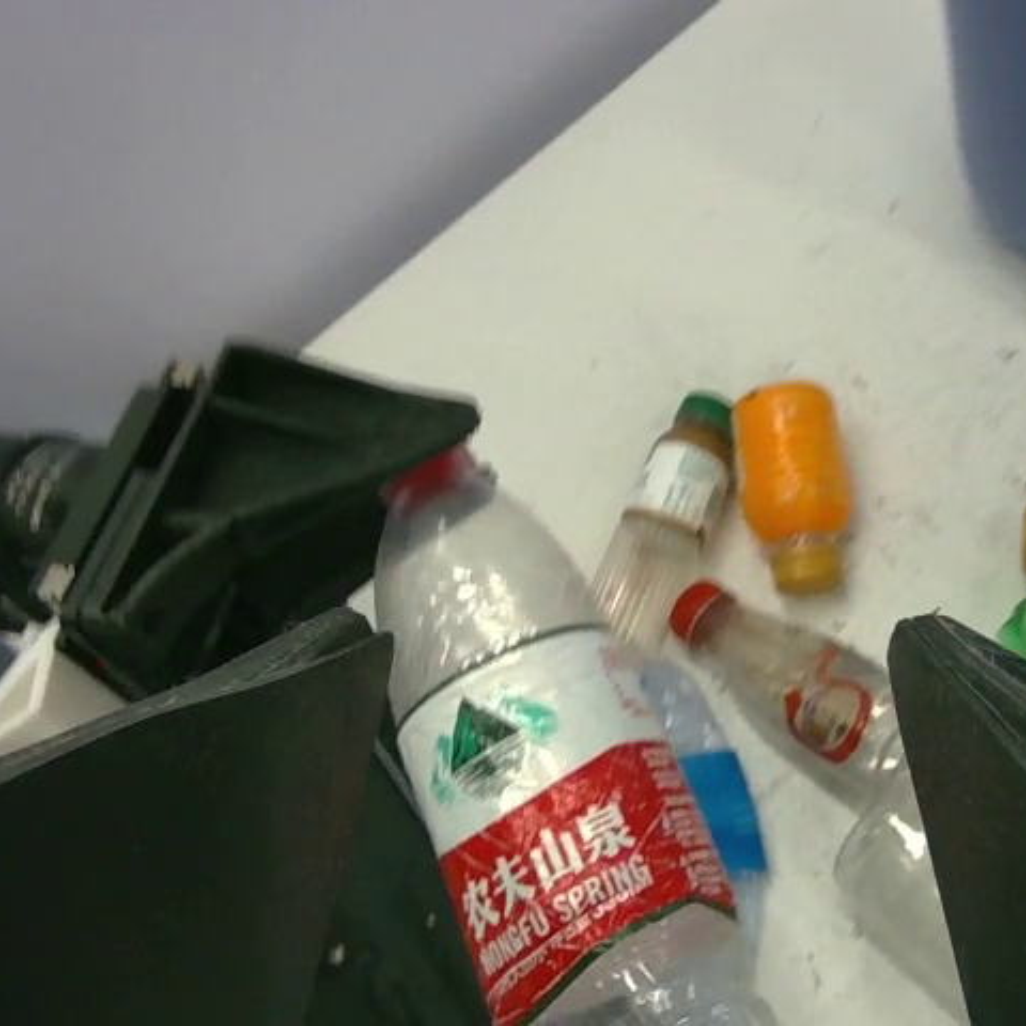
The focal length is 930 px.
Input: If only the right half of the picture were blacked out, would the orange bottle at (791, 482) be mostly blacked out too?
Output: yes
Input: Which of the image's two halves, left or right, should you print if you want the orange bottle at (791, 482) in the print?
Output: right
